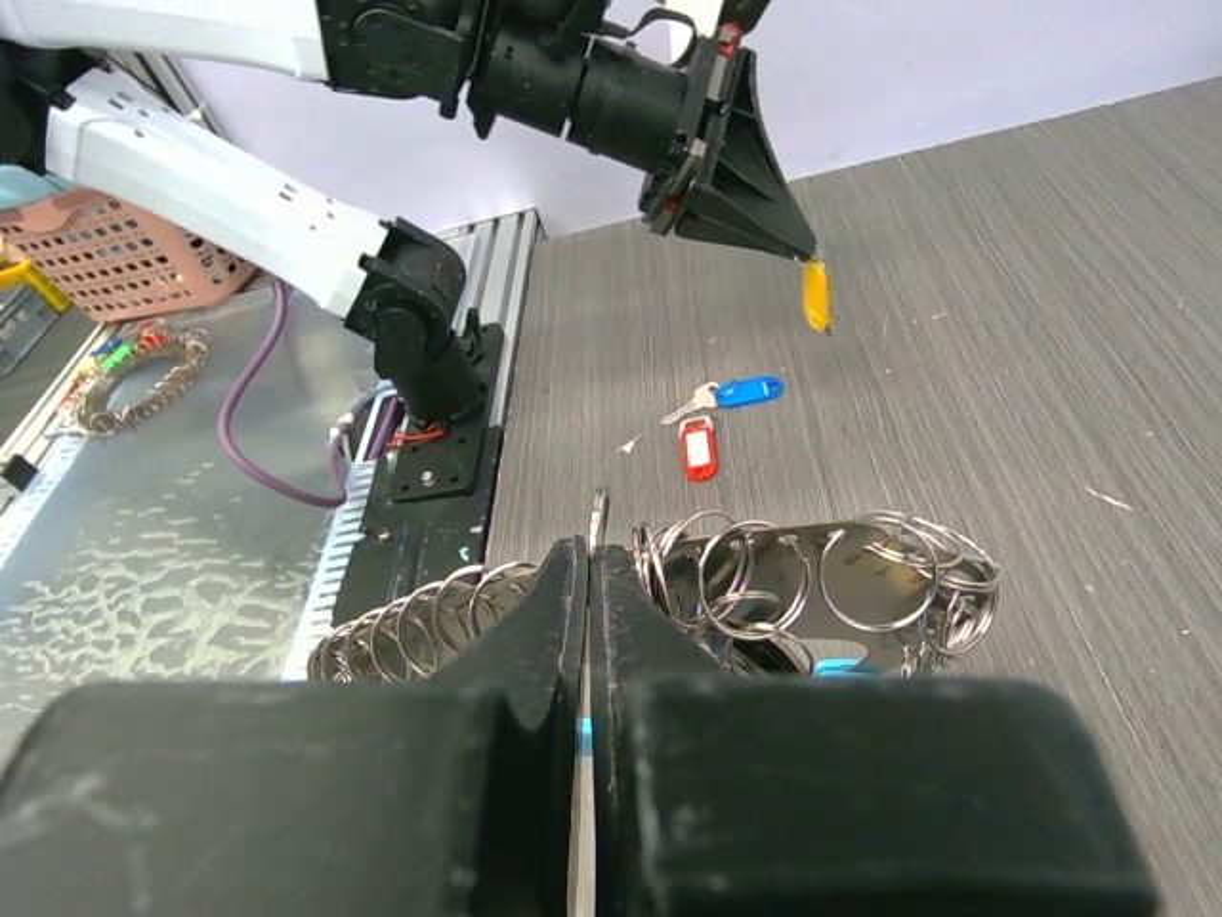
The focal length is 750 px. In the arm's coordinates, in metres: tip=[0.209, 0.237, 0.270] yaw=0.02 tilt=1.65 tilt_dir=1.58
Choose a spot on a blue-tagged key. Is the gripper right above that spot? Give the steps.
Blue-tagged key: at (739, 392)
Where the gripper would land: (725, 908)
Offset right in the image: about 0.048 m
Offset up in the image: about 0.327 m
Image right, in the arm's axes = (cos(yaw), sin(yaw)) = (cos(0.02), sin(0.02)) = (1.000, 0.020)
Image up, in the arm's axes = (-sin(yaw), cos(yaw)) = (-0.020, 1.000)
Move = offset right * image right + offset up * image up = 0.048 * (1.000, 0.020) + 0.327 * (-0.020, 1.000) = (0.041, 0.328) m
Goal = tip + move = (0.209, 0.237) + (0.041, 0.328) = (0.250, 0.565) m
Distance to move = sqrt(0.041^2 + 0.328^2) = 0.331 m
Lined up (within 0.02 m)? 0.331 >= 0.02, so no
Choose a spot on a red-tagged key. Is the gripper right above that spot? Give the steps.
Red-tagged key: at (697, 440)
Where the gripper would land: (725, 908)
Offset right in the image: about 0.014 m, after correcting for the viewing angle (in raw pixels, the point is left of the landing spot)
Offset up in the image: about 0.285 m
Image right, in the arm's axes = (cos(yaw), sin(yaw)) = (cos(0.02), sin(0.02)) = (1.000, 0.020)
Image up, in the arm's axes = (-sin(yaw), cos(yaw)) = (-0.020, 1.000)
Move = offset right * image right + offset up * image up = 0.014 * (1.000, 0.020) + 0.285 * (-0.020, 1.000) = (0.008, 0.285) m
Goal = tip + move = (0.209, 0.237) + (0.008, 0.285) = (0.217, 0.522) m
Distance to move = sqrt(0.008^2 + 0.285^2) = 0.285 m
Lined up (within 0.02 m)? 0.285 >= 0.02, so no
